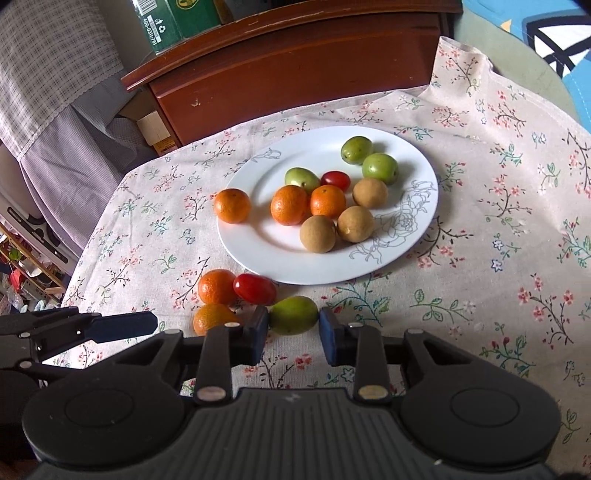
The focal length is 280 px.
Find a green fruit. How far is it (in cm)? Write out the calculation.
Location: (294, 315)
Opposite edges: (294, 296), (294, 335)
Span in pixels = 335 − 296 = 39 px
Actual span ≈ 2.1 cm
Depth = focal length × actual span ÷ span in pixels = 280 × 2.1 ÷ 39 = 15.1 cm
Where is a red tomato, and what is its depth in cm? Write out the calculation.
Location: (254, 289)
Opposite edges: (232, 283), (276, 296)
Span in pixels = √((276 − 232)² + (296 − 283)²) = 46 px
Actual span ≈ 3.2 cm
Depth = focal length × actual span ÷ span in pixels = 280 × 3.2 ÷ 46 = 19.5 cm
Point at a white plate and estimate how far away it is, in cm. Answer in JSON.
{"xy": [406, 148], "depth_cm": 24.5}
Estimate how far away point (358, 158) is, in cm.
24.9
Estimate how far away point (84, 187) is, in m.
0.505
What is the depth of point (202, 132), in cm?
39.8
